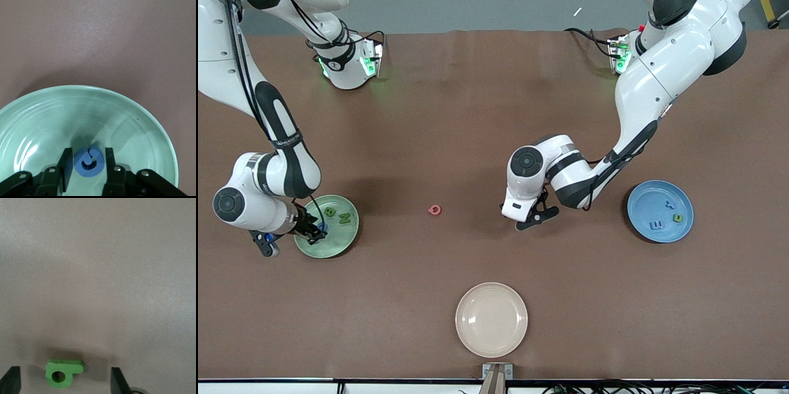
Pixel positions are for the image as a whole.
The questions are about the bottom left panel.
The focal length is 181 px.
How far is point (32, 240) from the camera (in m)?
0.14
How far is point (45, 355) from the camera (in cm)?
15.9
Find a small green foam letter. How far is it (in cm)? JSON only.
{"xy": [63, 371], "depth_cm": 15.2}
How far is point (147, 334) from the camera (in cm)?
15.2
